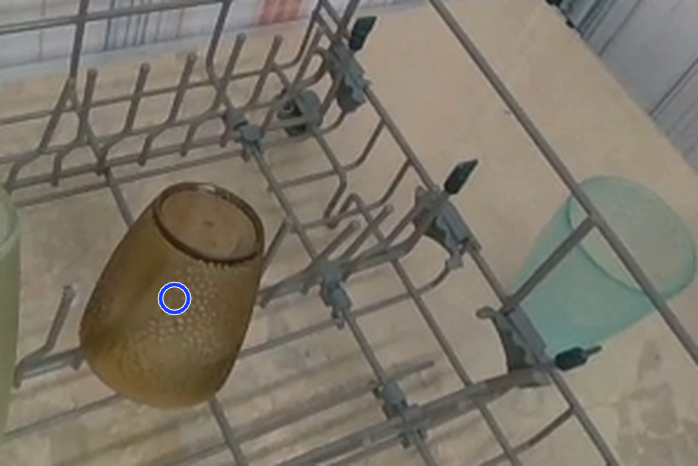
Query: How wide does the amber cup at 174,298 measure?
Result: roughly 6.6 centimetres
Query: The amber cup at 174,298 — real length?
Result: roughly 9.7 centimetres
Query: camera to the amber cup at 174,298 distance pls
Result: roughly 37.0 centimetres
